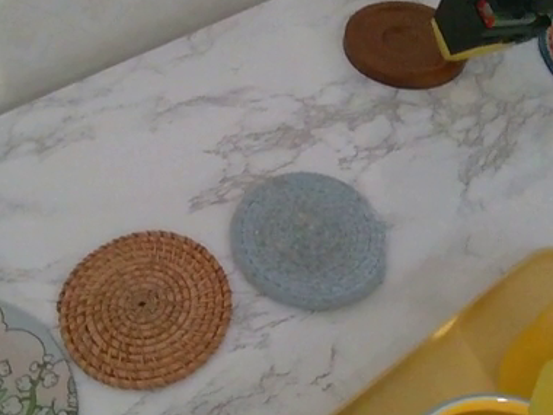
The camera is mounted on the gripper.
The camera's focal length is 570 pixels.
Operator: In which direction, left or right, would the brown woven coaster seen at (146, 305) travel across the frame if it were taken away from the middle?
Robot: left
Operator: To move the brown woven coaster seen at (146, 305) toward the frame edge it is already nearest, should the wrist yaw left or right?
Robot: right
